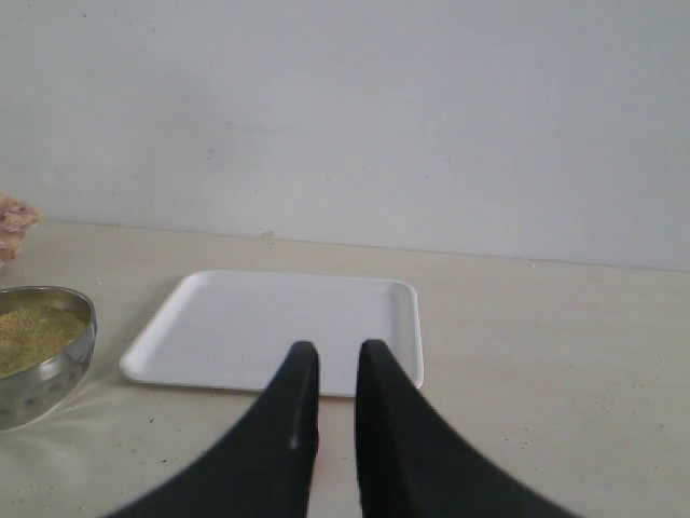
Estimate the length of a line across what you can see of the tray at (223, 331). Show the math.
Physical size ≈ 26.0 cm
Edge pixels: (147, 325), (420, 341)
Size in pixels = √((420 − 147)² + (341 − 325)²) = 273 px
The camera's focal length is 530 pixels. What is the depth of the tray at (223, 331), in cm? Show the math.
Depth = focal length × physical size / size in pixels = 530 × 26.0 / 273 = 50.5 cm
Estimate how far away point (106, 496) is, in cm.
34.8
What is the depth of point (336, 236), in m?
0.709
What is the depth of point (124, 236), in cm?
72.4
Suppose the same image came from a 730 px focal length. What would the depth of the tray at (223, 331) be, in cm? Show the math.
Depth = focal length × physical size / size in pixels = 730 × 26.0 / 273 = 69.5 cm
